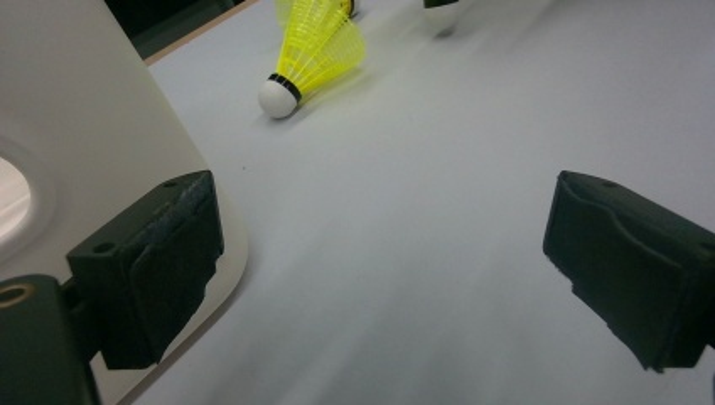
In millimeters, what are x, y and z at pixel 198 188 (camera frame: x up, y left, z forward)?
(3, 37, 86)

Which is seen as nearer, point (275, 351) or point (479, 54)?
point (275, 351)

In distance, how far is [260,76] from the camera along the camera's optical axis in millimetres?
317

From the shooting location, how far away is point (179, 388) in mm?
138

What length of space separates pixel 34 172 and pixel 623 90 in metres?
0.267

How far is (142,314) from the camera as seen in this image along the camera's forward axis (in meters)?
0.065

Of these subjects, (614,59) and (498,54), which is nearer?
(614,59)

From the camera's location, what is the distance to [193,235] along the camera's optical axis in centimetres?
8.2

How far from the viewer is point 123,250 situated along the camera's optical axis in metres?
0.062

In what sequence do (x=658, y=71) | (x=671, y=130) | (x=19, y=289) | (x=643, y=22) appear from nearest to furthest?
(x=19, y=289) < (x=671, y=130) < (x=658, y=71) < (x=643, y=22)

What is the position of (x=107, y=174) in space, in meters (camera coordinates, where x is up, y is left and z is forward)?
(0.009, 0.087, 0.127)

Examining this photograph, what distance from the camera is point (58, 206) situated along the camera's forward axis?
11.4 cm

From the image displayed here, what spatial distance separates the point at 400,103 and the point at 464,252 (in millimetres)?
124

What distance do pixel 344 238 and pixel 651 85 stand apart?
0.621 ft

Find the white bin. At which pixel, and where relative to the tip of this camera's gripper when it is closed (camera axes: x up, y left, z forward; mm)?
[76,144], offset (25, 100, 4)

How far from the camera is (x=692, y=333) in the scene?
0.204 ft

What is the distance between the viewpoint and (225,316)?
15.6 centimetres

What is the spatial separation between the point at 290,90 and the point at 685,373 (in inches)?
9.35
